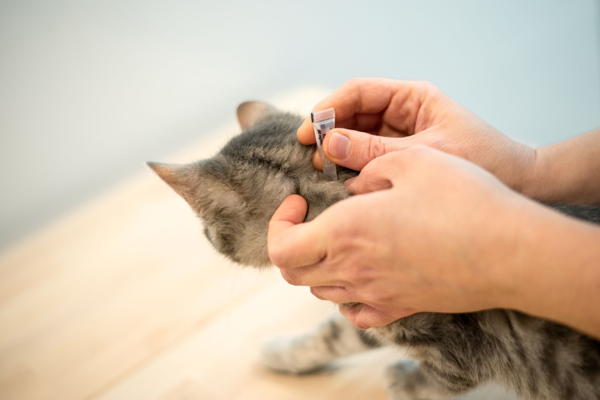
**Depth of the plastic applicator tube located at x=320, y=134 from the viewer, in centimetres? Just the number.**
30.3

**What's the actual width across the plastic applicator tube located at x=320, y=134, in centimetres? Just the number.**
1.3

